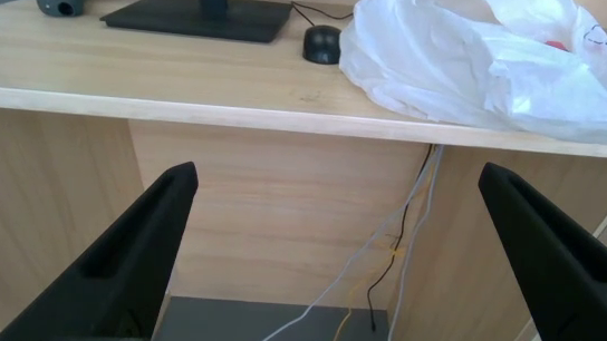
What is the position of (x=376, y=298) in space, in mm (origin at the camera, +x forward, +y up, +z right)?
(1228, -439, 245)

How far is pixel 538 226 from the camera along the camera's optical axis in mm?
97

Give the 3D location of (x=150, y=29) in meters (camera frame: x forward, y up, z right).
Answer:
(0.520, 0.194, -0.213)

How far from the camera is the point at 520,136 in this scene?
0.32m

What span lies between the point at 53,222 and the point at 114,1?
16.36 inches

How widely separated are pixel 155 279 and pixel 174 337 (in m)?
1.28

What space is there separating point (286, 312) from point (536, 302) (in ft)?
4.12

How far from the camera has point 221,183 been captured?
3.301 feet

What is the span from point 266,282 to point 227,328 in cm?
19.7

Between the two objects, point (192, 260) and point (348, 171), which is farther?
point (192, 260)

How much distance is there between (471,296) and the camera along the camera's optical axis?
27.23 inches

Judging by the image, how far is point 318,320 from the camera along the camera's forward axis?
123.7 centimetres

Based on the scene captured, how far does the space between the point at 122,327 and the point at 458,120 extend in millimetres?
314

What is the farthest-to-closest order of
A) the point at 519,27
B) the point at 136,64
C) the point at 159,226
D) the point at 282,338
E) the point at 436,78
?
the point at 282,338
the point at 519,27
the point at 136,64
the point at 436,78
the point at 159,226

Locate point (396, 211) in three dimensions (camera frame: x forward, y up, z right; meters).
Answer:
(1.008, -0.116, 0.254)

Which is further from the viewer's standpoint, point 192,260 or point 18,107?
point 192,260

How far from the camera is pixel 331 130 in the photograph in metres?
0.33

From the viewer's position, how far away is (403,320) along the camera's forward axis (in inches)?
42.57

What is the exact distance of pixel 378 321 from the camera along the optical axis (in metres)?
1.23

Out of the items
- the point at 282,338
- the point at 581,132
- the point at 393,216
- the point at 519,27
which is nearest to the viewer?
the point at 581,132

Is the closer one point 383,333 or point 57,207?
point 57,207

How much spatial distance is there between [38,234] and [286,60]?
0.56 meters

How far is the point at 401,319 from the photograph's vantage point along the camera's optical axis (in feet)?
3.59
